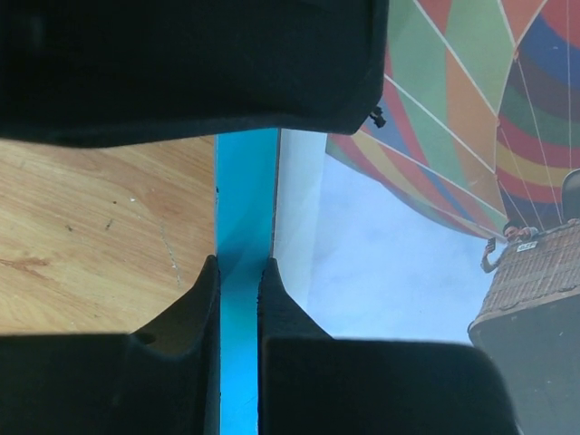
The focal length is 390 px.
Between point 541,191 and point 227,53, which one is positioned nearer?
point 227,53

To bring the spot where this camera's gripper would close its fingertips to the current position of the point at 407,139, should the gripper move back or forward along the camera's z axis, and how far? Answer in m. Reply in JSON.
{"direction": "forward", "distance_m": 0.022}

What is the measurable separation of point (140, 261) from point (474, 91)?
0.168m

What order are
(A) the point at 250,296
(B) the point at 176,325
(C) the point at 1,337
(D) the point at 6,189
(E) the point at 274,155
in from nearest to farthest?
(C) the point at 1,337, (B) the point at 176,325, (A) the point at 250,296, (E) the point at 274,155, (D) the point at 6,189

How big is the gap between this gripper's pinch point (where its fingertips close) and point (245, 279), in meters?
0.031

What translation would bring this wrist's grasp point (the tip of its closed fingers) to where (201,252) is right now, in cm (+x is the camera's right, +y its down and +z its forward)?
(-2.7, -0.2, 4.2)

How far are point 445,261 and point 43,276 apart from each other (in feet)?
0.653

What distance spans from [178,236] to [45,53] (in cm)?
14.5

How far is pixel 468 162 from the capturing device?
179 mm

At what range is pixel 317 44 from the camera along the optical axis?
2.68 inches

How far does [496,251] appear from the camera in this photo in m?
0.202

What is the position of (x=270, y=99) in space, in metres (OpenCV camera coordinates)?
(-0.004, -0.021, 0.070)

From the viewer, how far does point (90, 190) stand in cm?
16.8

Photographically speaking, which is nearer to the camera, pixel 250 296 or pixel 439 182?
pixel 250 296

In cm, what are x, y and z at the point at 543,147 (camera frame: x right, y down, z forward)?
(11.3, -3.1, 18.2)

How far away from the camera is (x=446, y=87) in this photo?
0.163 meters

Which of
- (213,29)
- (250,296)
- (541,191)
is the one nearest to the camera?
(213,29)

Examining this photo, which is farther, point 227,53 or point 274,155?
point 274,155

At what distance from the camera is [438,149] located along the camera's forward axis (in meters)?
0.174

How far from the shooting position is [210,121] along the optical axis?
0.060 m

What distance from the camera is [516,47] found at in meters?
0.162

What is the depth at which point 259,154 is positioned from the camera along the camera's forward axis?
0.125 m

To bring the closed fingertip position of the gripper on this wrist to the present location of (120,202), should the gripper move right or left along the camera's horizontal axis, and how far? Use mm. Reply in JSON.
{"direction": "left", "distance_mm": 60}

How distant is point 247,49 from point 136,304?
17.1 centimetres

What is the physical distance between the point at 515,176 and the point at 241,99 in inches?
6.42

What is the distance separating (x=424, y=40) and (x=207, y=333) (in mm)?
137

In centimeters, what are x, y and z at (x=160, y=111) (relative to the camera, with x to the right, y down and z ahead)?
(-1.8, -1.5, 5.2)
